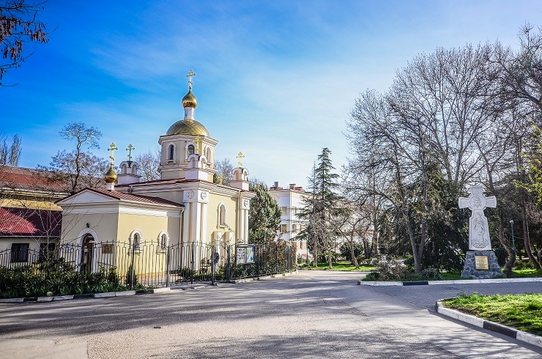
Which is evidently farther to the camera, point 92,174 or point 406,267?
point 92,174

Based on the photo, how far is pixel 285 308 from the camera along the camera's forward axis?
36.6 ft

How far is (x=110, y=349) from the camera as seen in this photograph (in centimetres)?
662

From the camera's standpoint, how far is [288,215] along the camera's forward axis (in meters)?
55.9

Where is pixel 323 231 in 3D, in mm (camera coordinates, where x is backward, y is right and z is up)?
(-37562, 4753, -4687)

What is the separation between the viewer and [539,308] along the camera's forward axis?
9203 mm

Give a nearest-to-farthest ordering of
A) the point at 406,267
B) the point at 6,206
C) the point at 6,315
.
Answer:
the point at 6,315 → the point at 406,267 → the point at 6,206

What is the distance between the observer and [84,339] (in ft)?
24.0

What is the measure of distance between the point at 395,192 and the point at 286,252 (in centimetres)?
922

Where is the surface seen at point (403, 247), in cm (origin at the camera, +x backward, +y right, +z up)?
(-2392, 764, -392)

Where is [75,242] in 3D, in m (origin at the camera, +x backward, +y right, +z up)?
(-22.73, -10.72, -3.48)

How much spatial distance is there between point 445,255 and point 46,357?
67.2 feet

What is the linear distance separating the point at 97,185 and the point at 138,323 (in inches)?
1213

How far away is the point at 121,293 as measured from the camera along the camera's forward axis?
47.9 ft

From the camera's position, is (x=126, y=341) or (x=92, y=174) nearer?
(x=126, y=341)

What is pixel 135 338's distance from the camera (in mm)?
7383

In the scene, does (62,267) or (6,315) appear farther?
(62,267)

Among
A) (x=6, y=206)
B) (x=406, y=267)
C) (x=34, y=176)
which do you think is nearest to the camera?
(x=406, y=267)

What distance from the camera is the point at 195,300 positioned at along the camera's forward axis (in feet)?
42.2

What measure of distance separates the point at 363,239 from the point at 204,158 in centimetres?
1754

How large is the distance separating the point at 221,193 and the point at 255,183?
73.6ft

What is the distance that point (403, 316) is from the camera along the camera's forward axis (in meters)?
9.82

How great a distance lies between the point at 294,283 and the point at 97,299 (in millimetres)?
9035
